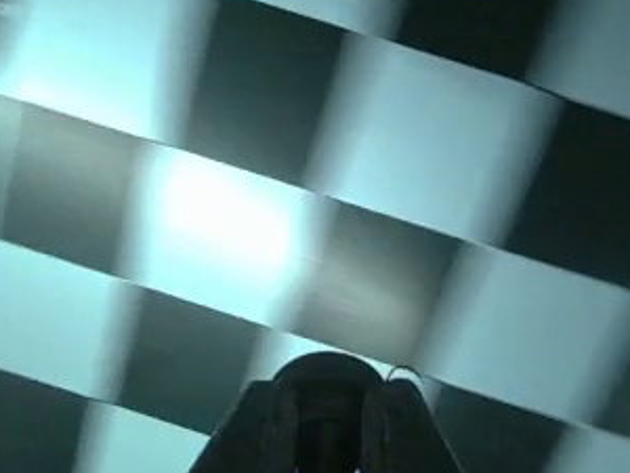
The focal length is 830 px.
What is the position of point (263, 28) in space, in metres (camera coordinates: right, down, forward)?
(-0.009, -0.037, 0.143)

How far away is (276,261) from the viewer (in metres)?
0.164

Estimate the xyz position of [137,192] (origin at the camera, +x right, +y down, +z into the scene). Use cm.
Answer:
(-3.5, -0.9, 16.1)

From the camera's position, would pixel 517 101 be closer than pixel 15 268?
Yes

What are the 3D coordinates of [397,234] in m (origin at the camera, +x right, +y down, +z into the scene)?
(0.016, -0.001, 0.158)

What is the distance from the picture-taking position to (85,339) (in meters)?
0.179

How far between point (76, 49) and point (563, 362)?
11.1 centimetres

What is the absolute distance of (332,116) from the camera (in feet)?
0.489

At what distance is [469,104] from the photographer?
0.474 feet

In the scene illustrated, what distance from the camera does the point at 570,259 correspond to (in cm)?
15.5

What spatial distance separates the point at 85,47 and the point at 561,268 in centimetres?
9.8

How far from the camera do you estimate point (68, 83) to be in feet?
0.502

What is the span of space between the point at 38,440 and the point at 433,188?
0.109 m

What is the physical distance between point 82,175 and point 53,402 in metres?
0.057

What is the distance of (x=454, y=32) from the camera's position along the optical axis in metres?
0.139

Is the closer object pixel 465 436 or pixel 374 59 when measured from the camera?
pixel 374 59

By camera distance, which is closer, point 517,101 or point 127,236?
point 517,101

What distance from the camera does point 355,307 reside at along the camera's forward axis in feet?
0.545

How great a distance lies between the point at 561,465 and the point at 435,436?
11.1 cm

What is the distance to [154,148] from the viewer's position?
0.157 meters
